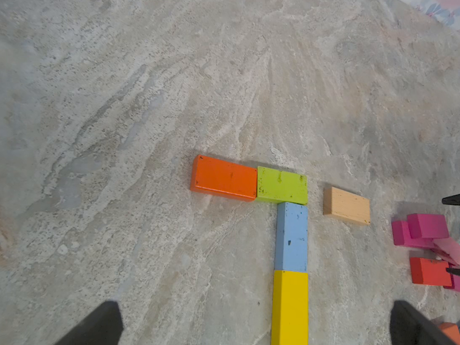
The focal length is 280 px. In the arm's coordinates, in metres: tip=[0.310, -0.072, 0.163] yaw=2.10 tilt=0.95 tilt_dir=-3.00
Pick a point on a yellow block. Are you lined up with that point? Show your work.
Yellow block: at (289, 314)
Spot straight below the gripper: (165, 290)
Gap right in the picture ≈ 0.106 m
Gap up in the picture ≈ -0.020 m
Picture right, in the arm's axes = (cos(yaw), sin(yaw)) = (cos(2.10), sin(2.10)) = (-0.505, 0.863)
Picture up, in the arm's axes = (-sin(yaw), cos(yaw)) = (-0.863, -0.505)
Move = gap right · picture right + gap up · picture up = 0.106 · (-0.505, 0.863) + (-0.020) · (-0.863, -0.505) = (-0.036, 0.102) m
New position = tip + move = (0.310, -0.072) + (-0.036, 0.102) = (0.274, 0.030) m
Length of the move = √((-0.036)² + 0.102²) = 0.108 m
Lined up (within 0.02 m)? 0.108 ≥ 0.02, so no
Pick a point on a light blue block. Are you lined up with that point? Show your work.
Light blue block: at (292, 214)
Spot straight below the gripper: (165, 290)
Gap right in the picture ≈ 0.113 m
Gap up in the picture ≈ 0.062 m
Picture right, in the arm's axes = (cos(yaw), sin(yaw)) = (cos(2.10), sin(2.10)) = (-0.505, 0.863)
Picture up, in the arm's axes = (-sin(yaw), cos(yaw)) = (-0.863, -0.505)
Move = gap right · picture right + gap up · picture up = 0.113 · (-0.505, 0.863) + 0.062 · (-0.863, -0.505) = (-0.111, 0.066) m
New position = tip + move = (0.310, -0.072) + (-0.111, 0.066) = (0.199, -0.006) m
Length of the move = √((-0.111)² + 0.066²) = 0.129 m
Lined up (within 0.02 m)? 0.129 ≥ 0.02, so no
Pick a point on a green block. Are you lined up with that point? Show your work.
Green block: at (280, 186)
Spot straight below the gripper: (165, 290)
Gap right in the picture ≈ 0.101 m
Gap up in the picture ≈ 0.087 m
Picture right, in the arm's axes = (cos(yaw), sin(yaw)) = (cos(2.10), sin(2.10)) = (-0.505, 0.863)
Picture up, in the arm's axes = (-sin(yaw), cos(yaw)) = (-0.863, -0.505)
Move = gap right · picture right + gap up · picture up = 0.101 · (-0.505, 0.863) + 0.087 · (-0.863, -0.505) = (-0.126, 0.043) m
New position = tip + move = (0.310, -0.072) + (-0.126, 0.043) = (0.184, -0.029) m
Length of the move = √((-0.126)² + 0.043²) = 0.133 m
Lined up (within 0.02 m)? 0.133 ≥ 0.02, so no
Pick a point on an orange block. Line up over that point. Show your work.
Orange block: at (224, 179)
Spot straight below the gripper: (165, 290)
Gap right in the picture ≈ 0.040 m
Gap up in the picture ≈ 0.086 m
Picture right, in the arm's axes = (cos(yaw), sin(yaw)) = (cos(2.10), sin(2.10)) = (-0.505, 0.863)
Picture up, in the arm's axes = (-sin(yaw), cos(yaw)) = (-0.863, -0.505)
Move = gap right · picture right + gap up · picture up = 0.040 · (-0.505, 0.863) + 0.086 · (-0.863, -0.505) = (-0.094, -0.009) m
New position = tip + move = (0.310, -0.072) + (-0.094, -0.009) = (0.216, -0.081) m
Length of the move = √((-0.094)² + (-0.009)²) = 0.094 m
Lined up already (within 0.02 m)? 0.094 ≥ 0.02, so no
